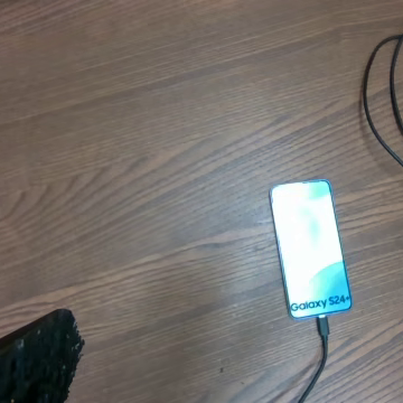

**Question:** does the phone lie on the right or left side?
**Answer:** Right

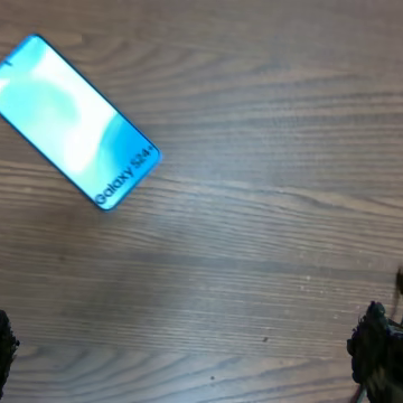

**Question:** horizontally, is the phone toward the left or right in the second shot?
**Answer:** Left

